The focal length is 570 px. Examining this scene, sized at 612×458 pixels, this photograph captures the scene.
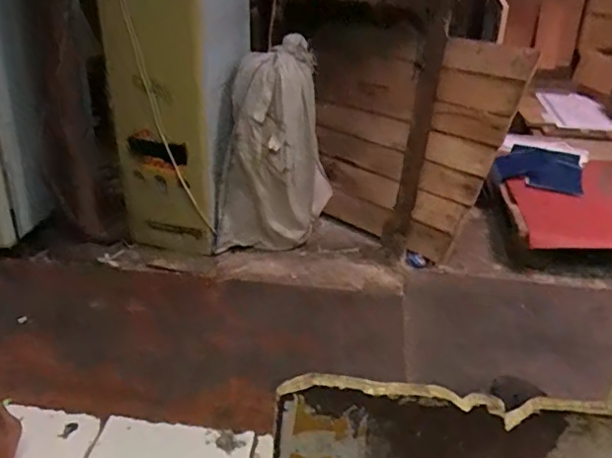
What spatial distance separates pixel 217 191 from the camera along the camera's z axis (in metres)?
1.664

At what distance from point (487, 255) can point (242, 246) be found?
2.566 feet

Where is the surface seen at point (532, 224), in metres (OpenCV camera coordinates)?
(0.708, -0.014, 1.790)

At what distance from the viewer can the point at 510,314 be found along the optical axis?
1872mm

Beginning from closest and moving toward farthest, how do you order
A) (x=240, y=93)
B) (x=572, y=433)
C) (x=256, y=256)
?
1. (x=572, y=433)
2. (x=240, y=93)
3. (x=256, y=256)

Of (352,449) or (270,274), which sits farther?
(270,274)

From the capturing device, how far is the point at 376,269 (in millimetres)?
1670

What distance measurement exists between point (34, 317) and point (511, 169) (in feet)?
5.365

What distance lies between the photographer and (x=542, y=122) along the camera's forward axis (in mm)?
2498

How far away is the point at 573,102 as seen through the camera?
2.614 meters

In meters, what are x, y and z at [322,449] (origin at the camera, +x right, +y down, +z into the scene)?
(0.020, 0.269, 0.698)

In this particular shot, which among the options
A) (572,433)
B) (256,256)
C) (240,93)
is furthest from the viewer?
(256,256)

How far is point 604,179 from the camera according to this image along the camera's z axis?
6.661 ft

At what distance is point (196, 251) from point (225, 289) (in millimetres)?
167

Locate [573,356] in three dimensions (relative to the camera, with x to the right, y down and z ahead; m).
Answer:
(0.846, 0.404, 1.809)

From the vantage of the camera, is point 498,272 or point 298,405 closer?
point 298,405

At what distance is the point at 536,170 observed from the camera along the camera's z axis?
2.063 m

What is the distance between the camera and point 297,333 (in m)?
1.689

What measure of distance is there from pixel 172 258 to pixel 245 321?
0.964 ft

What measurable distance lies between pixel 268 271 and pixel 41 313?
623 mm

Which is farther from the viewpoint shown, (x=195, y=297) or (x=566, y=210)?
(x=566, y=210)

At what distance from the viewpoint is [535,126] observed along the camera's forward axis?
7.987ft

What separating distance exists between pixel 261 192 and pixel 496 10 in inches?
43.57
